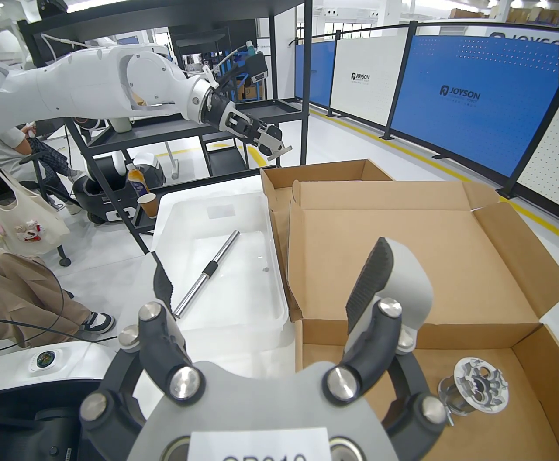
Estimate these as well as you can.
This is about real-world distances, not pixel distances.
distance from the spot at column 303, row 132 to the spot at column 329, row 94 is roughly 2368 millimetres
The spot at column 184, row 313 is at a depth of 346 millimetres.
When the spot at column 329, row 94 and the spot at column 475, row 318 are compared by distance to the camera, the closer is the spot at column 475, row 318.
